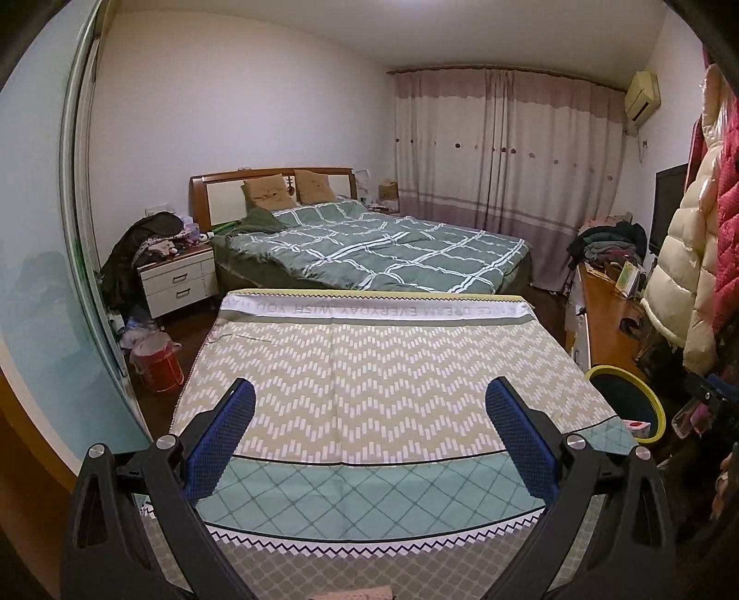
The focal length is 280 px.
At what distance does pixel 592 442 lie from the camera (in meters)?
0.25

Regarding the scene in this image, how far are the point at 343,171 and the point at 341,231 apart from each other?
4.846 feet

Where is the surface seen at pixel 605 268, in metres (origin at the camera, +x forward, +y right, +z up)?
(1.552, 1.789, 0.267)

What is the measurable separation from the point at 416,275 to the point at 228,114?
2.19 metres

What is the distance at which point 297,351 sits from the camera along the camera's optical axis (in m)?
0.42

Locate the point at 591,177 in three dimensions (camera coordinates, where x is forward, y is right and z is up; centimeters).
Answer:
(207.5, 239.4, 135.1)

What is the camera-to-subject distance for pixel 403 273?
1231 millimetres

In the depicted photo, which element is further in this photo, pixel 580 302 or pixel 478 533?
pixel 580 302

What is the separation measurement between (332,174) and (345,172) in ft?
0.68

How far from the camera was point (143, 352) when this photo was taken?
1.08 meters

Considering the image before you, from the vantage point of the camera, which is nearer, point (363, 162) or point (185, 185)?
point (185, 185)

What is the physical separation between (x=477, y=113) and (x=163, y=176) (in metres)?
3.27

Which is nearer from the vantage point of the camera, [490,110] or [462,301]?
[462,301]

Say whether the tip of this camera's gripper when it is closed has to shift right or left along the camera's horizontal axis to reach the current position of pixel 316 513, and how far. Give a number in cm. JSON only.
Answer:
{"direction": "left", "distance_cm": 4.4}

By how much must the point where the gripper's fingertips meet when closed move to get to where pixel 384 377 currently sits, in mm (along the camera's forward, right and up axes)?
(252, 26, -66)

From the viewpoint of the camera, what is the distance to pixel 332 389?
0.35 m

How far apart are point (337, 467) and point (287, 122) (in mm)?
2959

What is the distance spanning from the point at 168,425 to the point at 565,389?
1464 millimetres

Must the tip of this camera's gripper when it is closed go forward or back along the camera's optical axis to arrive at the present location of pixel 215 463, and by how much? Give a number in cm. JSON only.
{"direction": "back", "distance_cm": 6.1}

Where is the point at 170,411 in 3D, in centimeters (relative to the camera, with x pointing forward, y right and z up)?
(107.6, -96.3, -52.7)

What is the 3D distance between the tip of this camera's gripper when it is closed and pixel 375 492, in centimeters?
17.1

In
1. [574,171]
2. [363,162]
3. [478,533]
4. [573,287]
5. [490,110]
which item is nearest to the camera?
[478,533]

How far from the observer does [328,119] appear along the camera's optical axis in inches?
104.82

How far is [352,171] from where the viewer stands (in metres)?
3.19

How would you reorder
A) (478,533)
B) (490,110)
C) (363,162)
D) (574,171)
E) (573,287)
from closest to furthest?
(478,533)
(573,287)
(574,171)
(490,110)
(363,162)

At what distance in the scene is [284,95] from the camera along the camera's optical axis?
216.4cm

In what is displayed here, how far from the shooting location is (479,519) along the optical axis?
0.19 m
